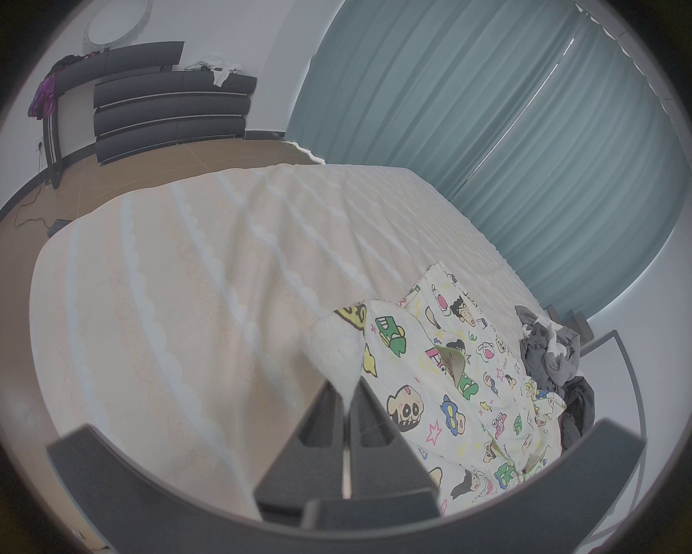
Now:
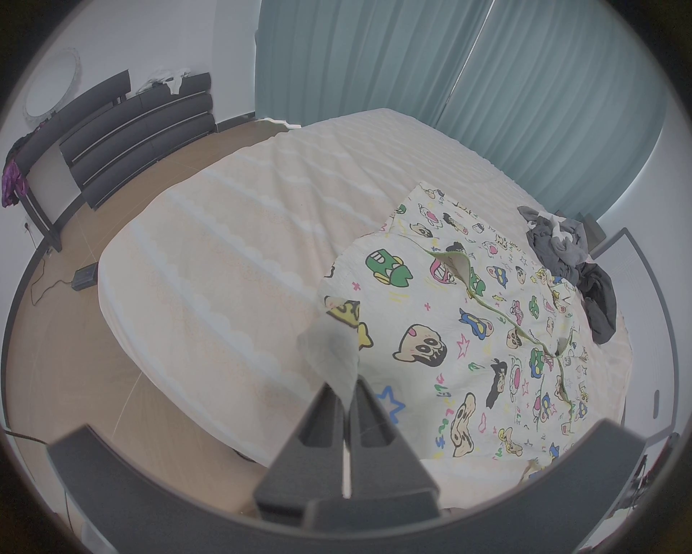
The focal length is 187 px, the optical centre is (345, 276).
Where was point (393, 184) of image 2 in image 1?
[386, 267]
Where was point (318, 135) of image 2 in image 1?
[323, 179]
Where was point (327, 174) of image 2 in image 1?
[307, 235]
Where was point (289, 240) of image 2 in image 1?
[209, 332]
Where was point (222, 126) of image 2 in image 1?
[250, 135]
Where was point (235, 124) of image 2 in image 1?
[263, 137]
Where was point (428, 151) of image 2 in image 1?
[438, 227]
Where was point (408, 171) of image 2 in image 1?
[410, 251]
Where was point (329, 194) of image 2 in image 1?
[296, 268]
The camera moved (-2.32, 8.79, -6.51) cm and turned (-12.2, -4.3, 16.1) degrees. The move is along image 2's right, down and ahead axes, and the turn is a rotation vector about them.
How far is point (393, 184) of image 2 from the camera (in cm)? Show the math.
In image 1: (386, 267)
Lens distortion: too large to triangulate
Depth ~ 34.1 cm
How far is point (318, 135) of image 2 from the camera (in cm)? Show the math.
In image 1: (323, 179)
Lens distortion: too large to triangulate
Depth ~ 41.4 cm
